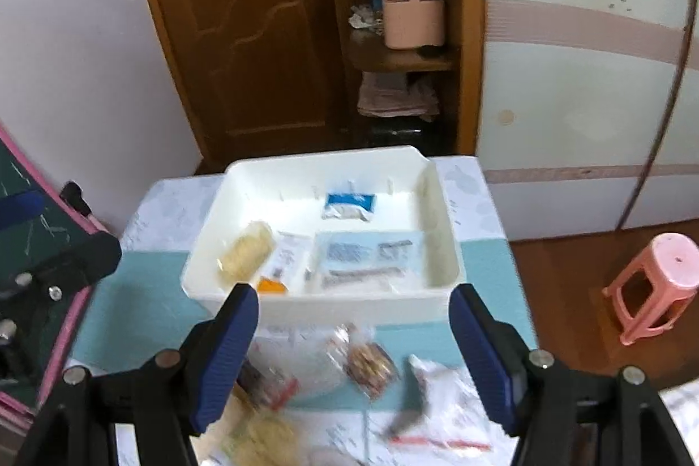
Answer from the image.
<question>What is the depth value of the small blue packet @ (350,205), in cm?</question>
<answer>I'd estimate 51.3 centimetres.</answer>
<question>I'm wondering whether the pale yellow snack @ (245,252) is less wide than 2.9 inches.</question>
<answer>Yes.</answer>
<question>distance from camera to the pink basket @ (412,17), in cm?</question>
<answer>Estimated at 85.3 centimetres.</answer>
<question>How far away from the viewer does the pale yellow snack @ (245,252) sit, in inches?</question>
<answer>The depth is 16.5 inches.</answer>
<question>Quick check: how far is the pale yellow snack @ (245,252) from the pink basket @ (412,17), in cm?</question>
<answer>I get 77.2 centimetres.</answer>
